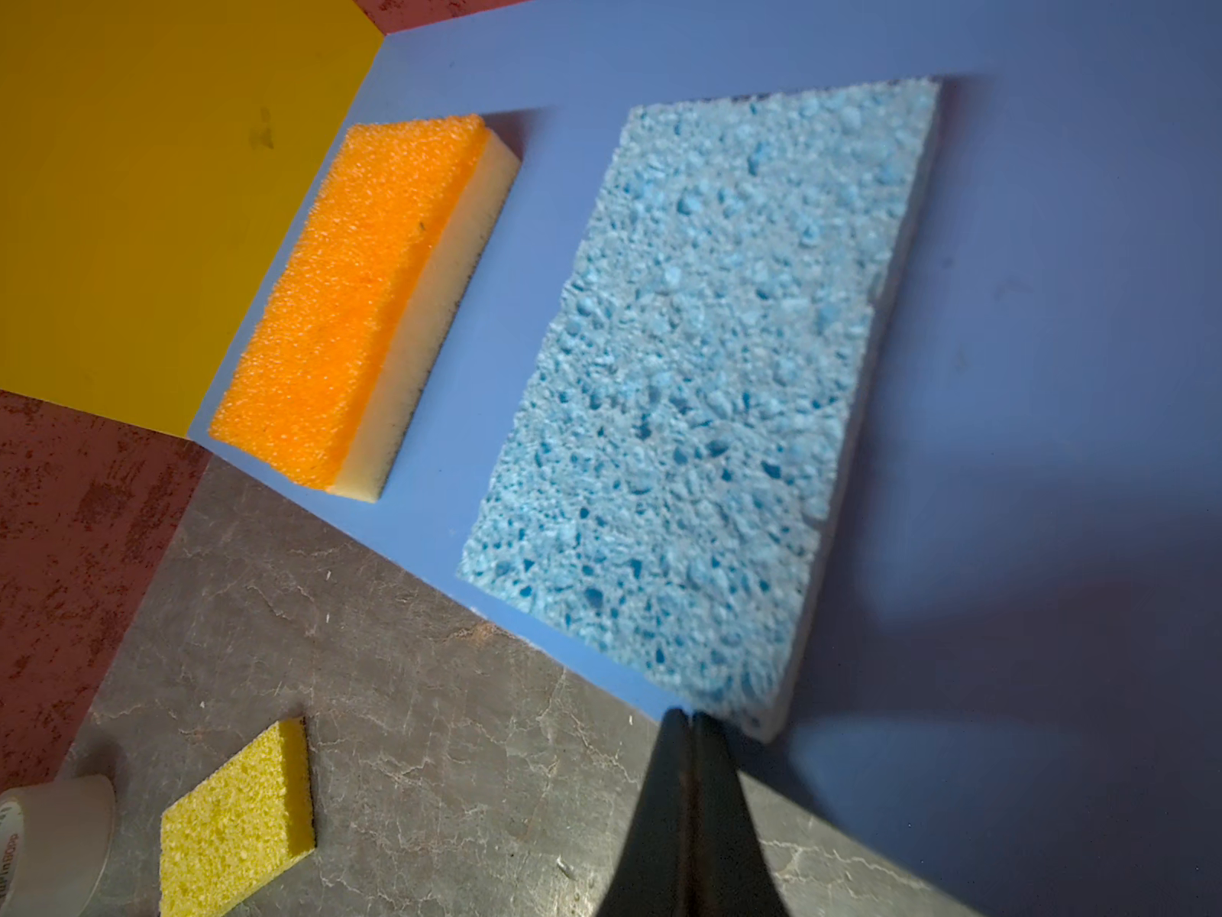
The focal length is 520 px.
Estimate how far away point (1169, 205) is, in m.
0.092
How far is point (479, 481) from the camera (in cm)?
14.3
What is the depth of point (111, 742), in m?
0.422
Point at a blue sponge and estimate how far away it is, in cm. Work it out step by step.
Location: (653, 526)
Edge pixels: (616, 660), (764, 97)
Span in pixels = √((764 - 616)² + (660 - 97)²) = 582 px
Physical span ≈ 11.8 cm
Distance from the camera = focal length · physical span / span in pixels = 520 · 11.8 / 582 = 10.5 cm
